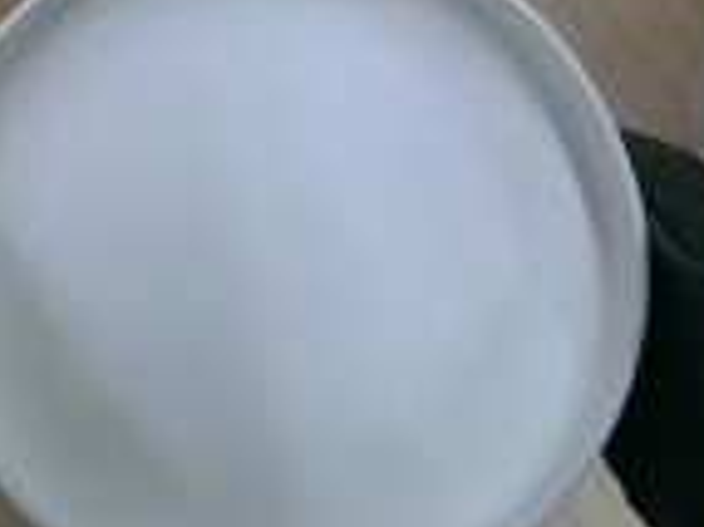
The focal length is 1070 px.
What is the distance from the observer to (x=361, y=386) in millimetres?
81

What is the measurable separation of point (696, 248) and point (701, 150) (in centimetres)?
14.6

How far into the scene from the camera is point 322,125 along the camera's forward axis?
82mm

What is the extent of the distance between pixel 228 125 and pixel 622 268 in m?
0.031

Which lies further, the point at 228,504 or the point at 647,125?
the point at 647,125

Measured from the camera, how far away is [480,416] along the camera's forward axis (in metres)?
0.082

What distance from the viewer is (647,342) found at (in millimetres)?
88

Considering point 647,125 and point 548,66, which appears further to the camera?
point 647,125

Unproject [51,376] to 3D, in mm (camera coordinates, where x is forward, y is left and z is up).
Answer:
(78, 22, -8)

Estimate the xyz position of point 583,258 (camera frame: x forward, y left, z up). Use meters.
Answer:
(0.084, -0.017, 0.001)

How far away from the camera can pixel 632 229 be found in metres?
0.082

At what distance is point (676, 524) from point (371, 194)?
0.033 metres

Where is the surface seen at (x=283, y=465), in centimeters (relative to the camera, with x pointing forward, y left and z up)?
(8.0, 0.5, -1.4)

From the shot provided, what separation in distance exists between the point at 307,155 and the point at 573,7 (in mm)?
172

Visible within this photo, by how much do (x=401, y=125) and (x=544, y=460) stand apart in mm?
26

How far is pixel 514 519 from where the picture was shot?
80 mm

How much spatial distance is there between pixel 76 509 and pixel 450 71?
1.69 inches

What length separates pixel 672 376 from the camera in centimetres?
8.6

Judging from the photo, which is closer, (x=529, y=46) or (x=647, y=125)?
(x=529, y=46)

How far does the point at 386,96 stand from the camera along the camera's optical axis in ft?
0.272

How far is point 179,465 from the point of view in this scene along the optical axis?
0.259 ft
